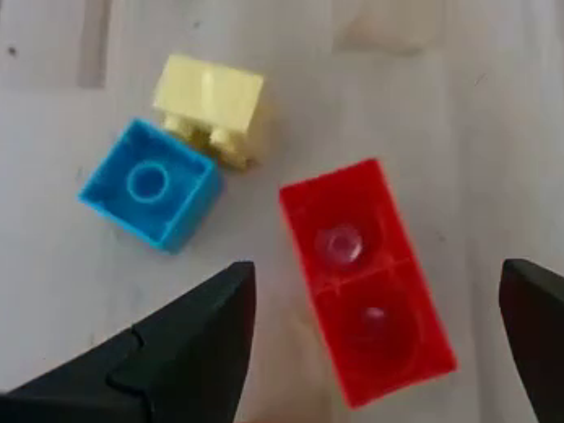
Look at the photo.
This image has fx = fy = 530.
compared to the red two-stud plastic block at (364, 282), the yellow block at (212, 98) is more to the left in this shot.
To get the red two-stud plastic block at (364, 282) to the position of the blue block at (150, 184), move it in camera terms 3 inches left, 1 inch up and 1 inch forward.
Vertical direction in the photo, the blue block at (150, 184) to the yellow block at (212, 98): up.
